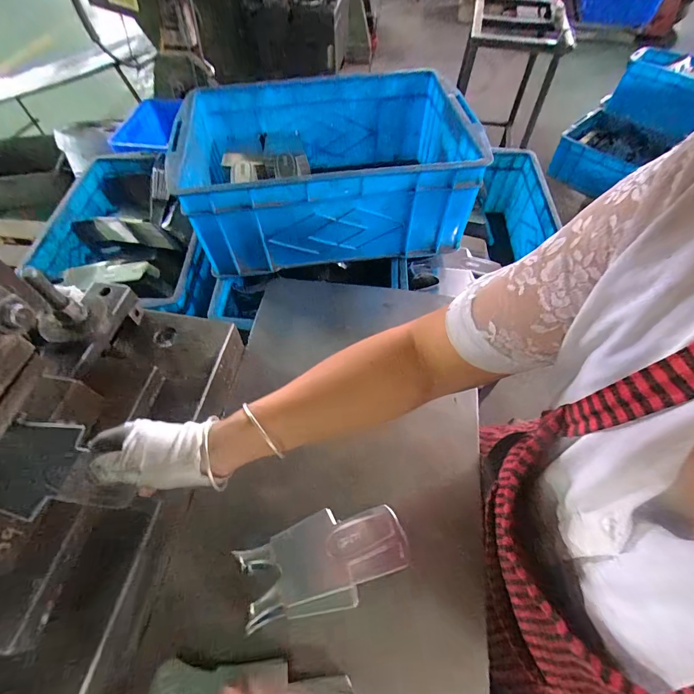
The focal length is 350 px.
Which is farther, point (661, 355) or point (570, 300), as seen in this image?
point (570, 300)

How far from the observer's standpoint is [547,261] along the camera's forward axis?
23.1 cm

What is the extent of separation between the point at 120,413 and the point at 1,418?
0.11 meters

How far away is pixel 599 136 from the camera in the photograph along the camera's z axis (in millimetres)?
1378

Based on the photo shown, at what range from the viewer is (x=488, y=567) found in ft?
1.20

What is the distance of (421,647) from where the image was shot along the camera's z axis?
35.8 cm

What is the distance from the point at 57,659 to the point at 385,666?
29.4 cm

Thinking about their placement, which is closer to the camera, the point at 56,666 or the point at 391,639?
the point at 56,666

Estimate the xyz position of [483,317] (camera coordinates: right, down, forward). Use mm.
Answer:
(104, -22, 266)

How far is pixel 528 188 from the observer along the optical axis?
0.79 m

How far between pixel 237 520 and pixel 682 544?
0.40 meters

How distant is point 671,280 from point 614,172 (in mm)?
1598

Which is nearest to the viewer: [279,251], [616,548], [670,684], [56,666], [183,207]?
[670,684]

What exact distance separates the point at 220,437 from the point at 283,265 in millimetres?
383

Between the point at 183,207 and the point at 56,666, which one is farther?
the point at 183,207

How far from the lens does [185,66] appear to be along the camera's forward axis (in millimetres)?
1223

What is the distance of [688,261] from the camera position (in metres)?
0.17

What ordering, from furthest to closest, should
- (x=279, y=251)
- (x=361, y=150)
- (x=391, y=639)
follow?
(x=361, y=150) → (x=279, y=251) → (x=391, y=639)

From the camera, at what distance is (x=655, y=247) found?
0.18 metres

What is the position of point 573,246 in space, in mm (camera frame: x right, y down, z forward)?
(140, -62, 217)

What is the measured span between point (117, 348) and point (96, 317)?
63 millimetres

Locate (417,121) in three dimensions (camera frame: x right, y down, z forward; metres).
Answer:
(0.137, -0.440, 0.686)

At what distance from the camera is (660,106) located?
4.110 feet
